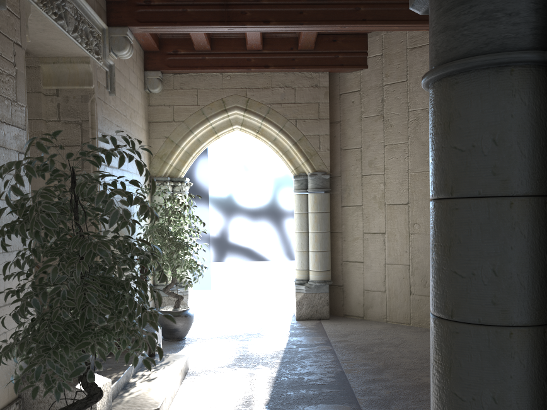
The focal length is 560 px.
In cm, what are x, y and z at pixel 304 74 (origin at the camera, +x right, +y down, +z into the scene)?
(36, -153, 668)

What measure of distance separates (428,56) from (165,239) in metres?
3.35

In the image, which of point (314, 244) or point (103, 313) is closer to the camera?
point (103, 313)

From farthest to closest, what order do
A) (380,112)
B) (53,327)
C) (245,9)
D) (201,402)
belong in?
(380,112) → (245,9) → (201,402) → (53,327)

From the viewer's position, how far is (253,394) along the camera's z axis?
386 centimetres

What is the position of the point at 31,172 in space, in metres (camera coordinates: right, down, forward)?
(-0.90, -0.12, 2.10)

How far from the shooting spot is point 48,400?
299 cm

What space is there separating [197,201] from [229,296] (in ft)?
5.12

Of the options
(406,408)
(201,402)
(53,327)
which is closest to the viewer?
(53,327)

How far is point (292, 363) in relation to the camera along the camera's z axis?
468 cm

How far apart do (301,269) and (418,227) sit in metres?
1.53

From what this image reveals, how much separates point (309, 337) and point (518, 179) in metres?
4.87

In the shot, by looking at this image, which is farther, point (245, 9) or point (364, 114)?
point (364, 114)

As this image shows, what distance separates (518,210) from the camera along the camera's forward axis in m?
0.98

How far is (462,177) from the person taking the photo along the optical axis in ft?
3.35

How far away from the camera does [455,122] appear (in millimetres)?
1035

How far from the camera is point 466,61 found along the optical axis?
1000 millimetres

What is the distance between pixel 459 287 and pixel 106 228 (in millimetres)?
4156

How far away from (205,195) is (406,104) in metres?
3.54

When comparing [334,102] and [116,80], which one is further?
[334,102]

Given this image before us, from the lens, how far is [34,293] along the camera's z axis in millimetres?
2205

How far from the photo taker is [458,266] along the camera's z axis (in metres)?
1.03

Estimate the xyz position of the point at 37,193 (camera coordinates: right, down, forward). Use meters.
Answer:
(-0.89, -0.04, 2.14)
